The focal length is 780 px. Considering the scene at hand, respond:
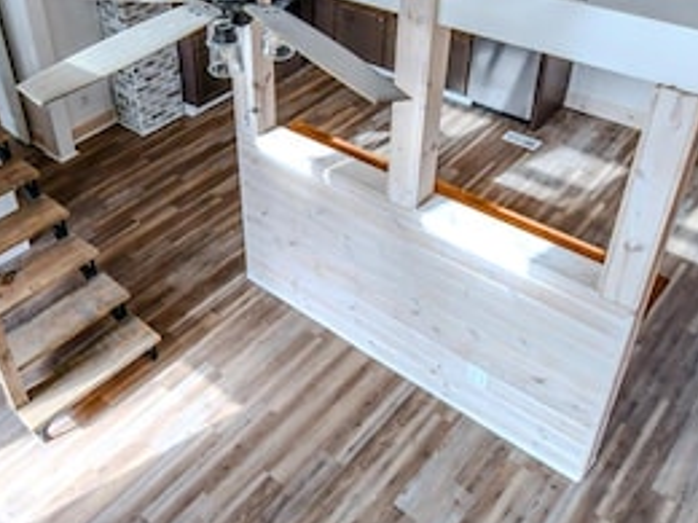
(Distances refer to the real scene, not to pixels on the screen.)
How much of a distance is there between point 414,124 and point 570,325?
116 centimetres

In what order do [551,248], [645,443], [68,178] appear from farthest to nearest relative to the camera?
[68,178], [645,443], [551,248]

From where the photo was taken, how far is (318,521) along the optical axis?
161 inches

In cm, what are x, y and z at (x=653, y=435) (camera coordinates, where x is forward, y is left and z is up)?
(461, -158, -88)

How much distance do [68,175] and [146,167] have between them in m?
0.65

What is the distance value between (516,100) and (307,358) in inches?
129

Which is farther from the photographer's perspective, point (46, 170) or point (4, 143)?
point (46, 170)

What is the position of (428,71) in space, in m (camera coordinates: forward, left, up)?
(3.37, -0.33, 0.83)

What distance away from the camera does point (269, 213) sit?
4.88 metres

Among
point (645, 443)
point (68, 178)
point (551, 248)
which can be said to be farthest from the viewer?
point (68, 178)

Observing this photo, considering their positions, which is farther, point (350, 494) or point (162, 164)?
point (162, 164)

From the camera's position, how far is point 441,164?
6.58 metres

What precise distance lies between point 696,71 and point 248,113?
8.19ft

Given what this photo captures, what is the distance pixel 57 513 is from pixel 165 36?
2884 millimetres

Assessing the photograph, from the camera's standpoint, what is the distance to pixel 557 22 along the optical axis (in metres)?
2.91

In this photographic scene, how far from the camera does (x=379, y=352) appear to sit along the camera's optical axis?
4863 mm

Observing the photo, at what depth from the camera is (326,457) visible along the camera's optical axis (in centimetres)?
436

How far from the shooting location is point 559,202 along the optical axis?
6.22 meters

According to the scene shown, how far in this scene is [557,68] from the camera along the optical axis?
6.73 m

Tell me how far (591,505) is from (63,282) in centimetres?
317

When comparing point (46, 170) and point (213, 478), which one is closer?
point (213, 478)

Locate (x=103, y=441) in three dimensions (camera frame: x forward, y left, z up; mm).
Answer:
(4355, 1365, -970)

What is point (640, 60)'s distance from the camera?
281 centimetres
